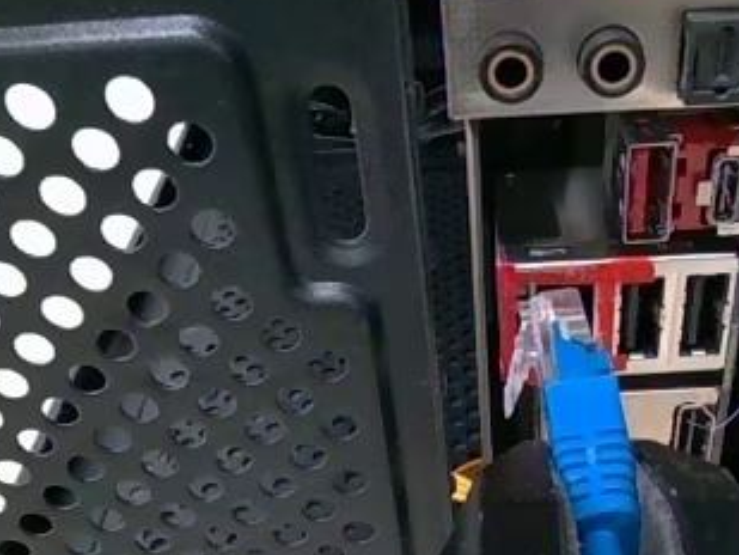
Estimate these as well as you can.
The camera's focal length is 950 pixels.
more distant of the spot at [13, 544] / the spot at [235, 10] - The spot at [13, 544]
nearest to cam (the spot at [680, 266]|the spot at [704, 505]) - The spot at [704, 505]
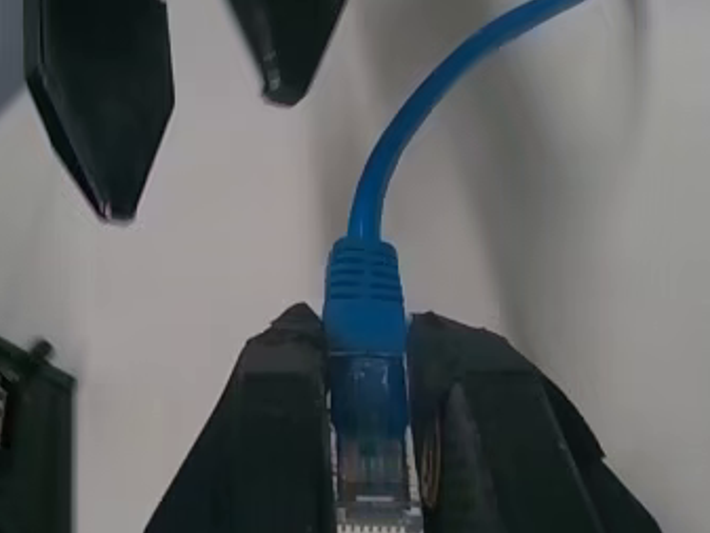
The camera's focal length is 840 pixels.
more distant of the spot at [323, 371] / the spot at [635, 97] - The spot at [635, 97]
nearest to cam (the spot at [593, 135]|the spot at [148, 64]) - The spot at [148, 64]
